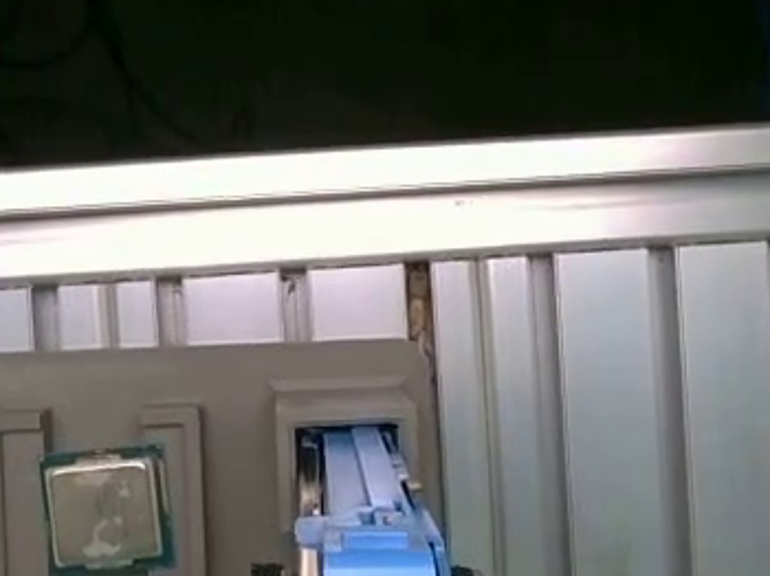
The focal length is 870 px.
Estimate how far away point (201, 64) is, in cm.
111.0
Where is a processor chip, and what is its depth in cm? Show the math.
Pixel: (108, 515)
Opposite edges: (101, 452), (113, 570)
Size in the image = sqrt((113 - 101)^2 + (570 - 452)^2) = 119 px
Physical size: about 3.6 cm
Distance from the camera = focal length * physical size / size in the image = 870 * 3.6 / 119 = 26.3 cm
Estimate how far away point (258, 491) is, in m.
0.272
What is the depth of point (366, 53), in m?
1.112
